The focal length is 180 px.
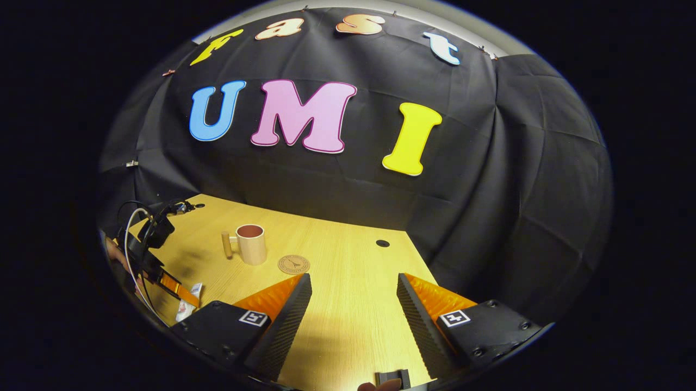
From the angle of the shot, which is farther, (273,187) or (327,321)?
(273,187)

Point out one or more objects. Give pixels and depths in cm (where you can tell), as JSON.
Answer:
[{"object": "coaster", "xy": [293, 264], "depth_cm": 43.0}, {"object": "toothpaste", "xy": [187, 306]}, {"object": "cup", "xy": [252, 244], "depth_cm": 37.2}]

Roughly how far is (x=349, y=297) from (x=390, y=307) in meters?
0.098

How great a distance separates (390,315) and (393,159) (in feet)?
1.900

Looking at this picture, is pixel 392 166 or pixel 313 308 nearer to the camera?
pixel 313 308

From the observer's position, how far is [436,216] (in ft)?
2.337

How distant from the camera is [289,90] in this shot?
49.6 centimetres

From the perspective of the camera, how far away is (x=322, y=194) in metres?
0.708

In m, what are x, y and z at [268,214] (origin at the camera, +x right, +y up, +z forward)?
(-0.353, -0.070, 0.714)

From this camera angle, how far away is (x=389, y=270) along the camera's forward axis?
0.466 metres

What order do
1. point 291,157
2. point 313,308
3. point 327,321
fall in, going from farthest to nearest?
point 291,157 > point 313,308 > point 327,321

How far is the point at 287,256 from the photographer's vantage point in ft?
1.515

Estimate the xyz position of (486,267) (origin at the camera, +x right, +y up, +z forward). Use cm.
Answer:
(61.6, -34.3, 54.0)

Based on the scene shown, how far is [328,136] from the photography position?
594 mm

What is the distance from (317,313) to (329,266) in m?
0.176

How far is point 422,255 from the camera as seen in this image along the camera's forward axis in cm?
76.2

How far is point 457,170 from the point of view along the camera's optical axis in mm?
659

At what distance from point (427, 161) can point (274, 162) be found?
0.613 metres
